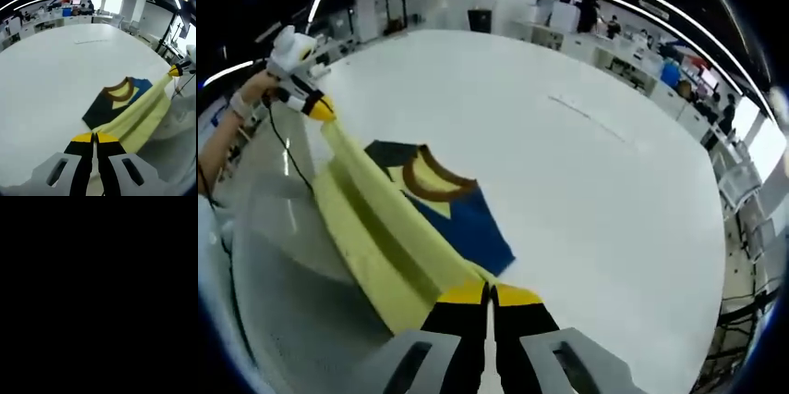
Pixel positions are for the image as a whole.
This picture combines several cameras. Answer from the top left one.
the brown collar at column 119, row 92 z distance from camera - 11.4 inches
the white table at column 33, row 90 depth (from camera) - 9.6 inches
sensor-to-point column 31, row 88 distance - 9.6 inches
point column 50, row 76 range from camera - 11.2 inches
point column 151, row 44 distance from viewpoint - 66.0 inches
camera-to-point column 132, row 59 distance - 17.2 inches
